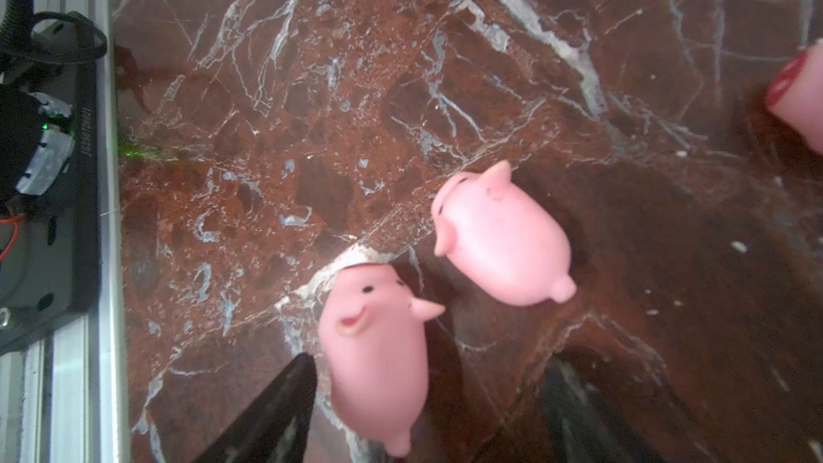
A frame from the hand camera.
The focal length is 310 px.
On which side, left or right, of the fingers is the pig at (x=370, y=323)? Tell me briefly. With respect to the fingers, the pig at (x=370, y=323) is located on the left.
